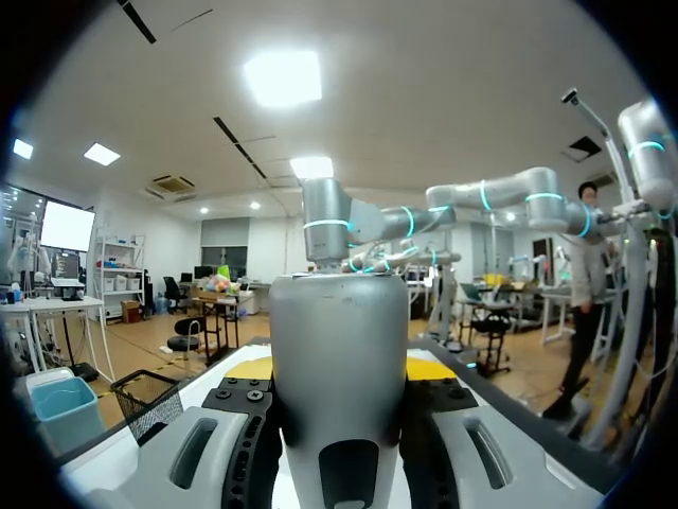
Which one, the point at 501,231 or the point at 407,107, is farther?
the point at 501,231

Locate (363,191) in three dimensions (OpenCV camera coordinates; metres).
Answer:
(0.362, -1.303, 3.989)

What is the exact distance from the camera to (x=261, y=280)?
4906mm

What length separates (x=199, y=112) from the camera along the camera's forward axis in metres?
1.58

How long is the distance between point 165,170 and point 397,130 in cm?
349.0

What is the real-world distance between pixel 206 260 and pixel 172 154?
3.32 metres

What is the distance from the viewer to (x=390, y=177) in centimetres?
352.2

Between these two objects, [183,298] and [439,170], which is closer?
[439,170]

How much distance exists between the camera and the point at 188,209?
13.750 feet

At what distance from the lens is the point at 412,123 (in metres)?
2.06

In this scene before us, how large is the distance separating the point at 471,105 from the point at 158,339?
4782 millimetres

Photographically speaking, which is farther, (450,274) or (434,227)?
(450,274)

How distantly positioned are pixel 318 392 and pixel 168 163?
12.512 feet

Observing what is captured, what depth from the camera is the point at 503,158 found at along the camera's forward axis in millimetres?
2372

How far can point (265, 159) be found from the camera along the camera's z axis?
2.84m

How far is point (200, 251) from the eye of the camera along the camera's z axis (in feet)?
16.73

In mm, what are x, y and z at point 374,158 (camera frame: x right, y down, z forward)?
(430, -1474, 2938)
